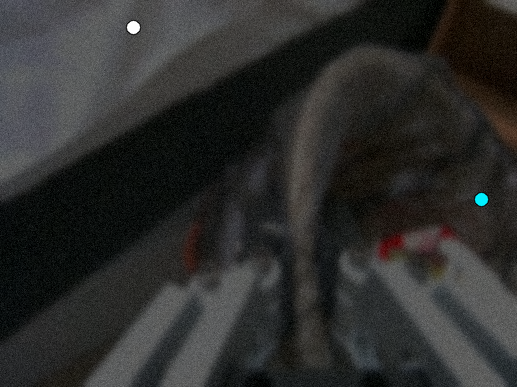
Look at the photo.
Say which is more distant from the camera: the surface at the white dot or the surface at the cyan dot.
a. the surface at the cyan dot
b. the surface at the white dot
a. the surface at the cyan dot
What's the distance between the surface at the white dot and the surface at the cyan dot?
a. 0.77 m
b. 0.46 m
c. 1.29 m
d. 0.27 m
d. 0.27 m
